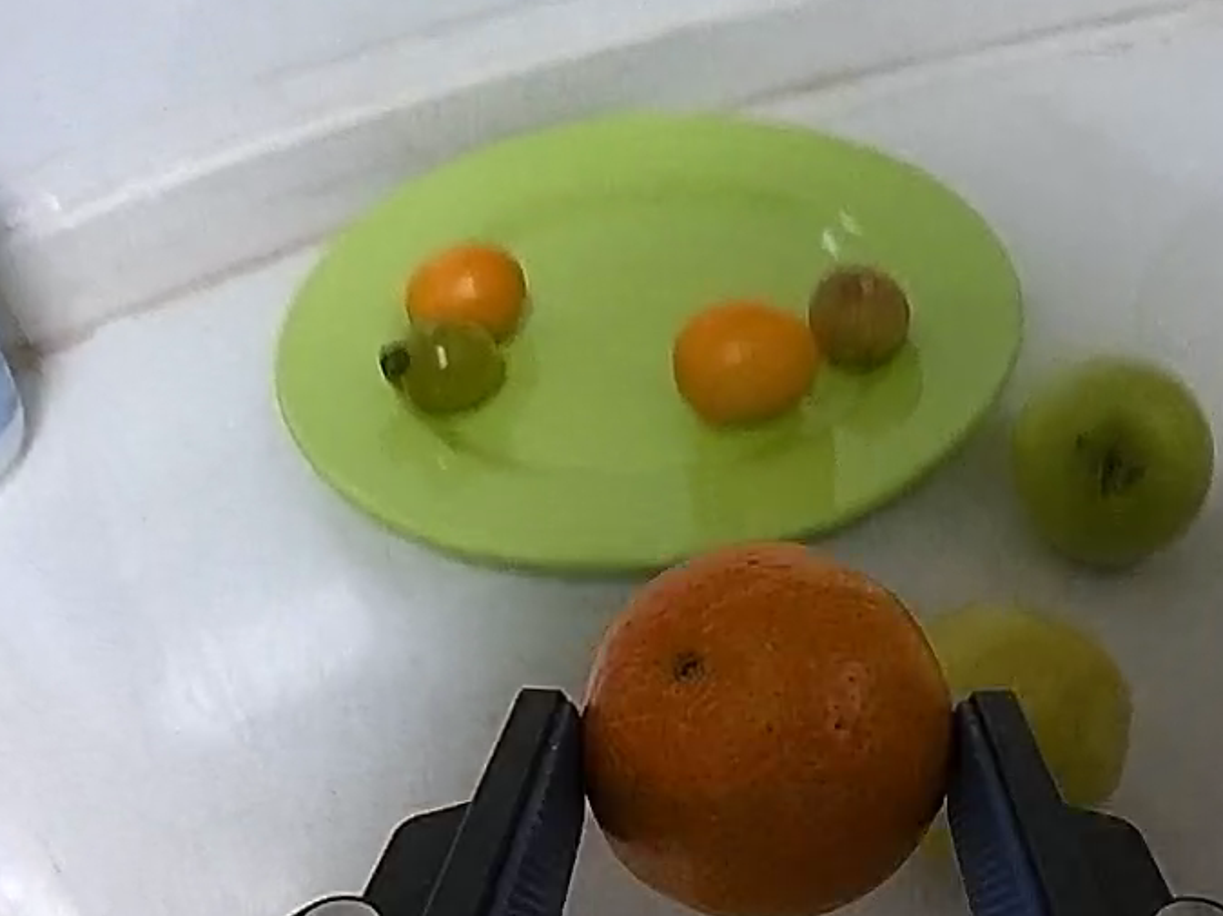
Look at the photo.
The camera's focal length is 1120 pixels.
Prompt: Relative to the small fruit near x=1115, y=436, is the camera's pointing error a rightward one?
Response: no

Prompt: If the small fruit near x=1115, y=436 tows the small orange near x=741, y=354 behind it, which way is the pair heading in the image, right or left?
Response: right

